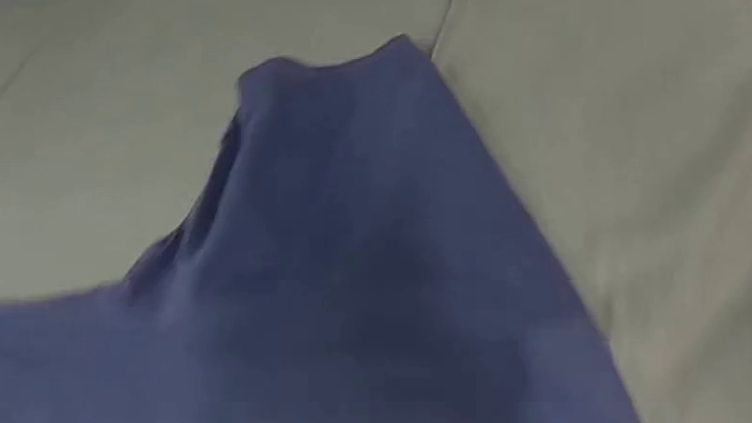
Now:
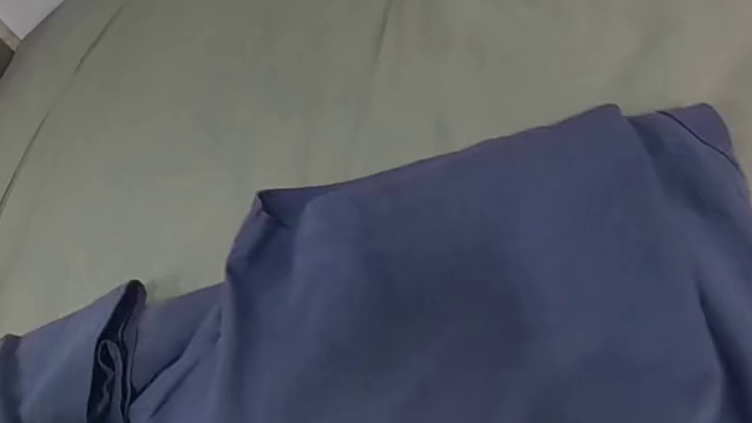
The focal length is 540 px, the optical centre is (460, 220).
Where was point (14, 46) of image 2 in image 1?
out of view
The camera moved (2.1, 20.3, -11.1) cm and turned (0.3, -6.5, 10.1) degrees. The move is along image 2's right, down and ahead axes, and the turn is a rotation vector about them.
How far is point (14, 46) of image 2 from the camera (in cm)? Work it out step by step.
Match in image 1: out of view, so can't triangulate
Depth by eye ≈ 97.5 cm
